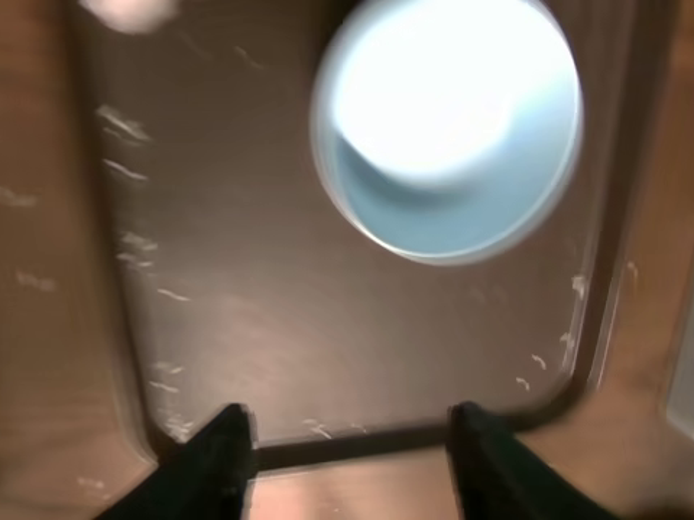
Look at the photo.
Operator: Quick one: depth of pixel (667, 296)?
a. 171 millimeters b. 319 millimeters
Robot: b
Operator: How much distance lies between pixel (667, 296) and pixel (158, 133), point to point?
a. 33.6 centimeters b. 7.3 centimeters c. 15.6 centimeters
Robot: a
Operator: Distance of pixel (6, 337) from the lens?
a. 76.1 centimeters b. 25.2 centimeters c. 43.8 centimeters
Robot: b
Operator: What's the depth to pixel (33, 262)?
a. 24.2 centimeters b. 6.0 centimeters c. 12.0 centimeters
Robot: a
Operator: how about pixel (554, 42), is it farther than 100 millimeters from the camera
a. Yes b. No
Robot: a
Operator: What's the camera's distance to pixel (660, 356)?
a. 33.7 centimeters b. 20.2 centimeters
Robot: a
